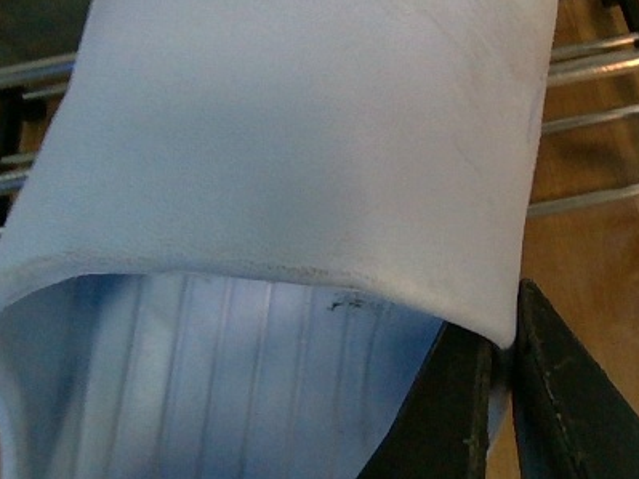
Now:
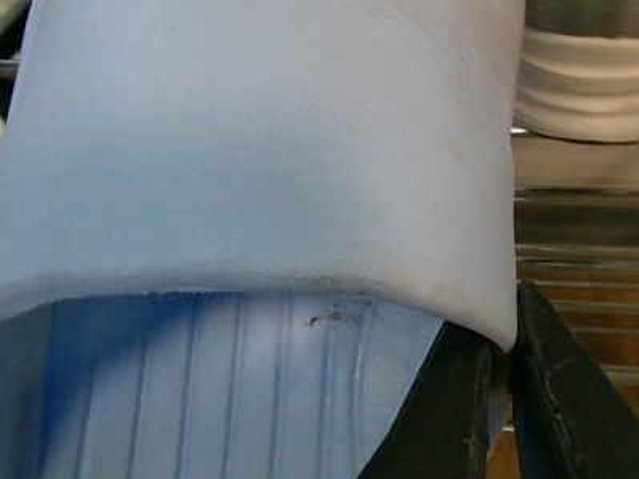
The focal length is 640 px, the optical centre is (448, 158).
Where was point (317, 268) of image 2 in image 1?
moved
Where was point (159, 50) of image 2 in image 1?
moved
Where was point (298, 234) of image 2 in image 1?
moved
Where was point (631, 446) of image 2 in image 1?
on the gripper
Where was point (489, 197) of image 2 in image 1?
moved
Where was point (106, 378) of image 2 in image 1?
moved
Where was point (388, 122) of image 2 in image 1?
moved
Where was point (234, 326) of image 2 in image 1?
moved
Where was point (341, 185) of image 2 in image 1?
moved
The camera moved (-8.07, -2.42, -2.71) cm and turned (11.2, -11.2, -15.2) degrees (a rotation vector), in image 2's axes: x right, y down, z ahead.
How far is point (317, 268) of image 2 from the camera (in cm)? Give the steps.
In image 1: it moved, so can't triangulate
Estimated depth ≈ 7.1 cm
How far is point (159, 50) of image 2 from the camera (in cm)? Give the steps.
In image 1: it moved, so can't triangulate
Estimated depth ≈ 8.4 cm
